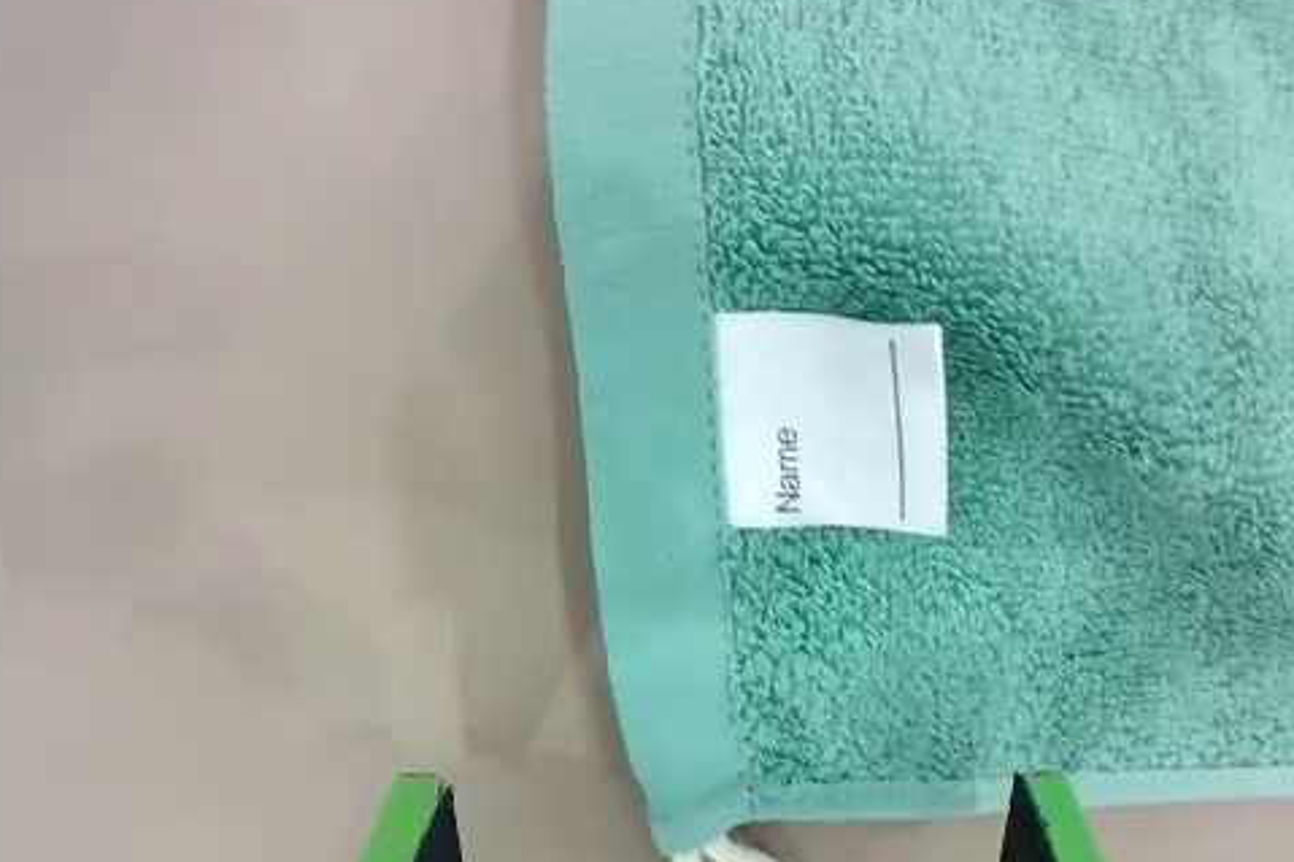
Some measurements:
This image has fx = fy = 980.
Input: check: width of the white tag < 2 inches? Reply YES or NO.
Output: YES.
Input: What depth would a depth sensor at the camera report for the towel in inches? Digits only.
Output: 4.8
